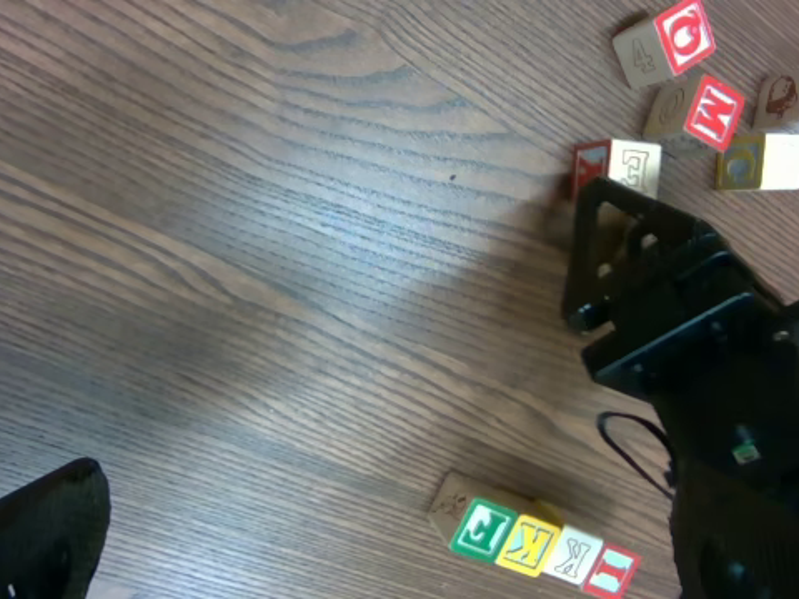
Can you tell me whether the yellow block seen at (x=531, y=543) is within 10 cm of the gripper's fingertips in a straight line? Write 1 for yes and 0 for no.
0
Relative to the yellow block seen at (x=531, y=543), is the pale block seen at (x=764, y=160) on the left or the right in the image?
right
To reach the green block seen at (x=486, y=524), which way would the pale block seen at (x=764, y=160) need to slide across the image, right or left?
left
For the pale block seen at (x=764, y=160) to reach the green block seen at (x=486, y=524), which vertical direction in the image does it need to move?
down
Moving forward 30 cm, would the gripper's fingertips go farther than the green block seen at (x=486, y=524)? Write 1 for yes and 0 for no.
1
